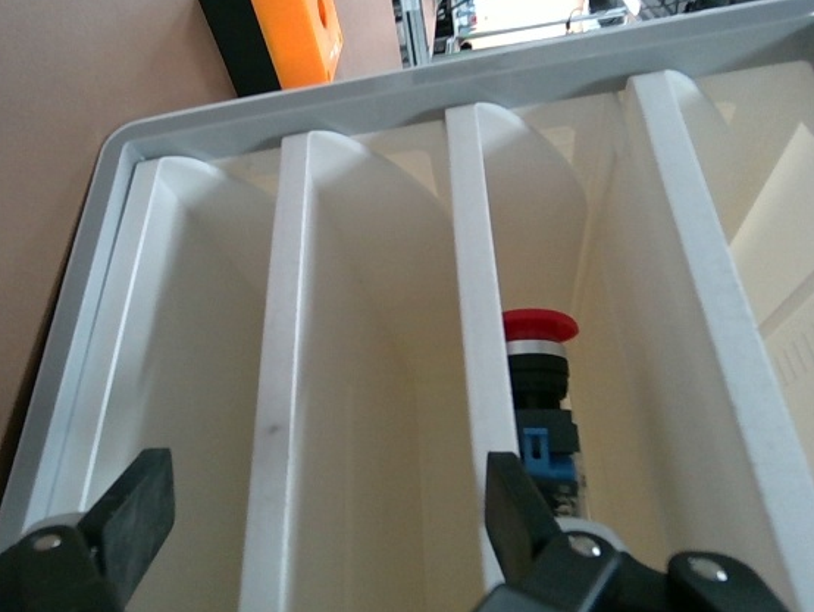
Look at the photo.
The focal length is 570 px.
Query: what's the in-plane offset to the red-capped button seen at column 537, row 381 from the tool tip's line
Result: Move the gripper 0.074 m to the right and 0.017 m up.
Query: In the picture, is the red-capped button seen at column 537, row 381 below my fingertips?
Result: No.
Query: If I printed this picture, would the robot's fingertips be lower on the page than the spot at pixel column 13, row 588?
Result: No.
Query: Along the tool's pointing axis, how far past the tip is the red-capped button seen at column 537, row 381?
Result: Approx. 0.048 m.
